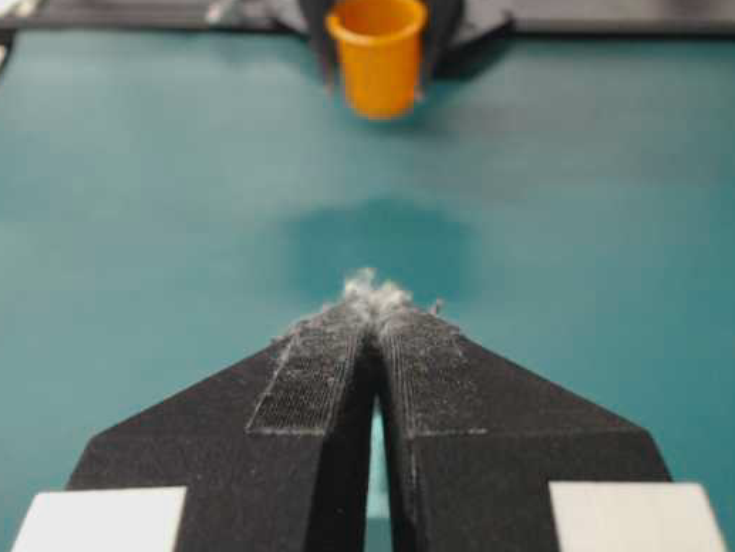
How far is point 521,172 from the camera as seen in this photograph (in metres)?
0.375

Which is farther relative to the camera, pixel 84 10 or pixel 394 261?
pixel 84 10

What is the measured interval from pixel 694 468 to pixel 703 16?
11.02 inches

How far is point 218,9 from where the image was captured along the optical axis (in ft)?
1.473

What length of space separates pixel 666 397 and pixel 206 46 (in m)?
0.287

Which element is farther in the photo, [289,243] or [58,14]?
[58,14]

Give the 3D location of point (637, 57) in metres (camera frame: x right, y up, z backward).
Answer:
(0.132, 0.107, -0.450)

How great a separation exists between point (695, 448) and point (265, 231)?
169mm

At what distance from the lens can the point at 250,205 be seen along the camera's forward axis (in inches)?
14.10

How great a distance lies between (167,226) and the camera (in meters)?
0.348

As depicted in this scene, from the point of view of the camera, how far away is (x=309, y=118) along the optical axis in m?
0.407

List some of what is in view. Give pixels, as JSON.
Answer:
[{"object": "cup", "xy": [377, 50]}]

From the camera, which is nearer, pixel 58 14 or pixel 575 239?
pixel 575 239

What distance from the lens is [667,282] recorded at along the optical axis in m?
0.324

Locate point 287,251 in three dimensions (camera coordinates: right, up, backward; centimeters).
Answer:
(-2.9, 0.9, -33.7)

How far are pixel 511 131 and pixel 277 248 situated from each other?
4.86 inches

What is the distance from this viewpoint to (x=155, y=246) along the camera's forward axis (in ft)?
1.115

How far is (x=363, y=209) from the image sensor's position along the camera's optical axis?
0.356 m
